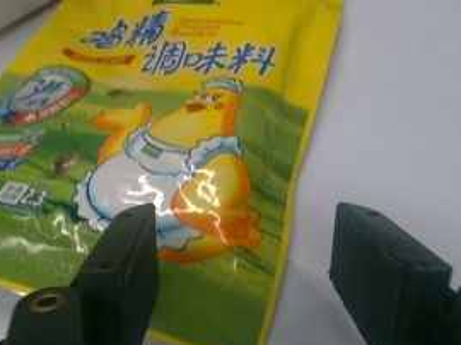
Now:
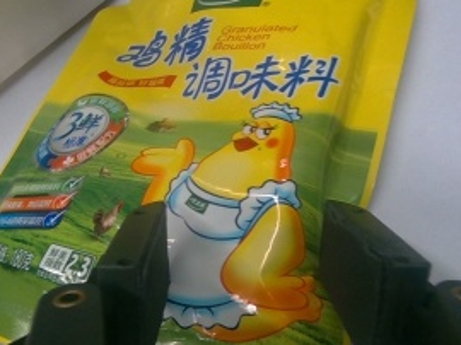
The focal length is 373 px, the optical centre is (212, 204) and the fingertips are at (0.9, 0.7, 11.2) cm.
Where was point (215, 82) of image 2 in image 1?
[171, 61]
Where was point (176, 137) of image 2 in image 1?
[135, 101]
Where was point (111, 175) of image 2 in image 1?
[73, 128]
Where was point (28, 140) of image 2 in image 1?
out of view
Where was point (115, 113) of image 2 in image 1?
[77, 81]
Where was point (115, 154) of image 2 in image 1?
[77, 112]
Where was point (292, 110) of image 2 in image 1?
[237, 82]
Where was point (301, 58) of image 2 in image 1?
[245, 45]
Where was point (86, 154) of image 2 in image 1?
[48, 112]
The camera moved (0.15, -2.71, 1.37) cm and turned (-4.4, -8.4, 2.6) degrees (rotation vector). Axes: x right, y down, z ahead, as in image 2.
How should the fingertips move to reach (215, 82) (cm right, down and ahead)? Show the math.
Same point in image 1: (171, 61)
Lens distortion: small
Without the rotation = (171, 61) rotated by (4.4, 8.4, -2.6) degrees = (218, 29)
Disparity in y = 29 - 82 = -53 px
Pixels from centre = 29 - 204 = -175 px
Depth = (focal length * move down - pixels from centre * move ahead) / disparity = (373 * (-2.71) - (-175) * 1.37) / (-53) = (-1010.83 - (-239.75)) / (-53) = -771.08 / (-53) = 14.5 cm
Right of the camera = (x - centre x) * depth / focal length = (215 - 212) * 14.5 / 373 = 0.1 cm
Down from the camera = (y - centre y) * depth / focal length = (82 - 204) * 14.5 / 373 = -4.7 cm
Offset = (right, down, depth) - fingertips = (0.1, -4.7, 14.5) - (0.9, 0.7, 11.2) = (-0.8, -5.4, 3.3) cm
Would the fingertips close on that exact spot? no
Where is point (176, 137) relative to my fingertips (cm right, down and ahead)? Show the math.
Same point in image 1: (135, 101)
Lens distortion: small
Without the rotation = (135, 101) rotated by (4.4, 8.4, -2.6) degrees = (184, 74)
Disparity in y = 74 - 137 = -63 px
Pixels from centre = 74 - 204 = -130 px
Depth = (focal length * move down - pixels from centre * move ahead) / disparity = (373 * (-2.71) - (-130) * 1.37) / (-63) = (-1010.83 - (-178.1)) / (-63) = -832.73 / (-63) = 13.2 cm
Right of the camera = (x - centre x) * depth / focal length = (176 - 212) * 13.2 / 373 = -1.3 cm
Down from the camera = (y - centre y) * depth / focal length = (137 - 204) * 13.2 / 373 = -2.4 cm
Offset = (right, down, depth) - fingertips = (-1.3, -2.4, 13.2) - (0.9, 0.7, 11.2) = (-2.2, -3.1, 2.0) cm
Would the fingertips close on that exact spot? no
